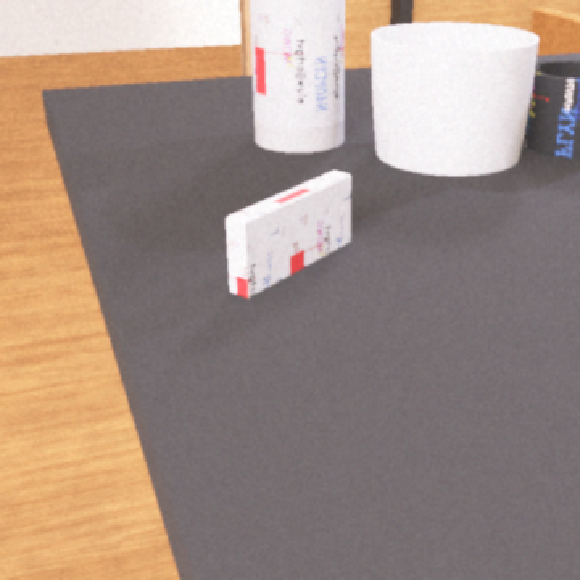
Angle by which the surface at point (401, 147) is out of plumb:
5 degrees
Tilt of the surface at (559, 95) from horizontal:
90 degrees
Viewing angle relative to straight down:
64 degrees
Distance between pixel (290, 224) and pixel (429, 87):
157 millimetres
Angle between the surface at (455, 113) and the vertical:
4 degrees
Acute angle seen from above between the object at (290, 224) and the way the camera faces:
39 degrees
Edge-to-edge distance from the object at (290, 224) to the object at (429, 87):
110 millimetres
